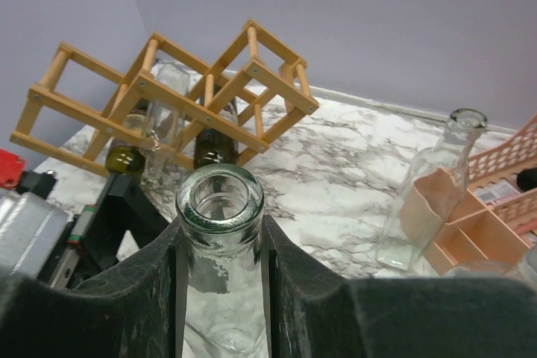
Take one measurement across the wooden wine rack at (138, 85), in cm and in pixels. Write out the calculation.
Real size: about 44.2 cm
Opposite edges: (19, 119), (309, 85)
Size in the image = sqrt((309 - 19)^2 + (119 - 85)^2) = 292 px
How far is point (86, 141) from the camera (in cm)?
72.5
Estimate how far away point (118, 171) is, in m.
0.531
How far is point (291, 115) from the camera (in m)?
0.492
